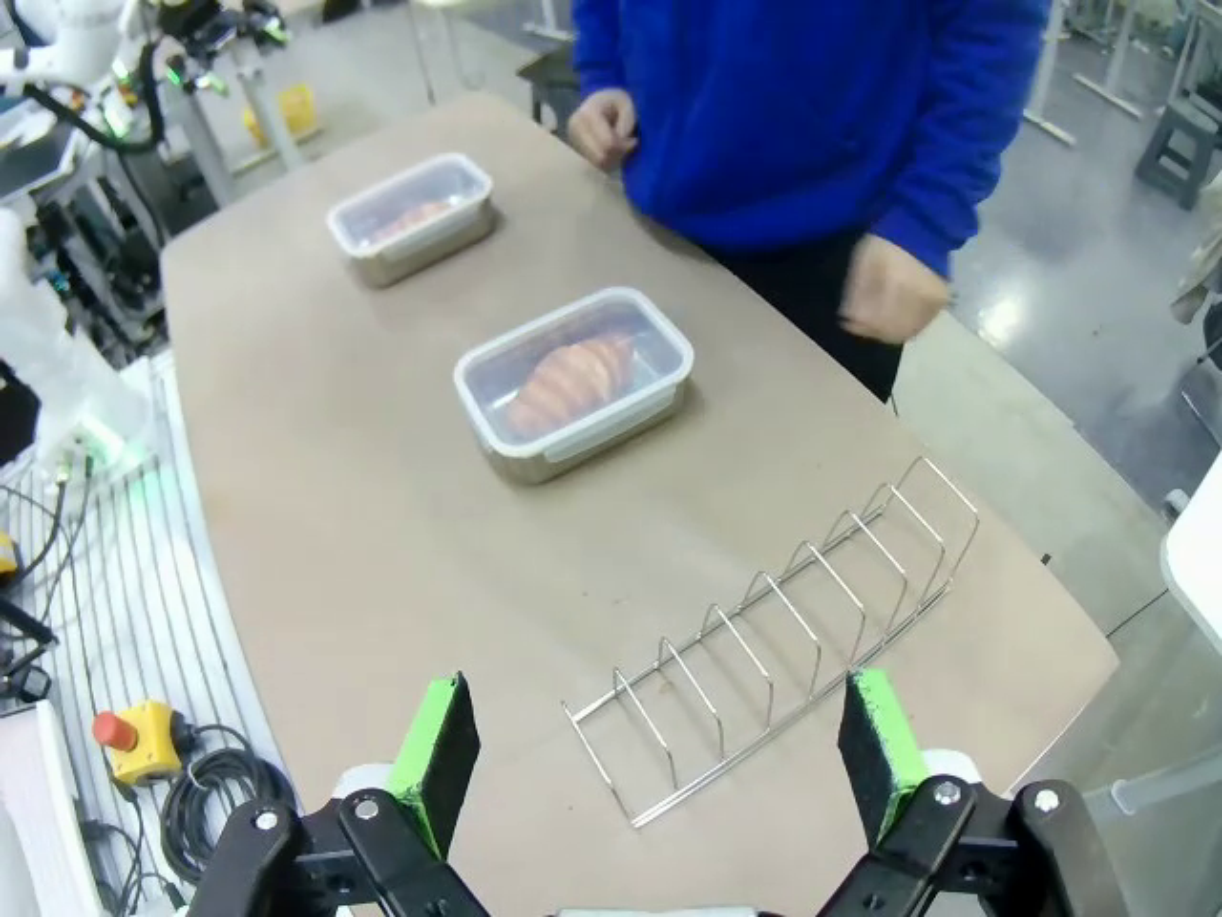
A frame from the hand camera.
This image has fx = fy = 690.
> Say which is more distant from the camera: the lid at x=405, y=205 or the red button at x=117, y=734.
the lid
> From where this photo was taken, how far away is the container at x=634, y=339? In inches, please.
25 inches
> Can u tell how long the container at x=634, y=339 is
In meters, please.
0.20 meters
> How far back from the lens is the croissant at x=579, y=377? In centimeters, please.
61 centimeters
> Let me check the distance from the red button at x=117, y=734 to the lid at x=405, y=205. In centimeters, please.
70 centimeters
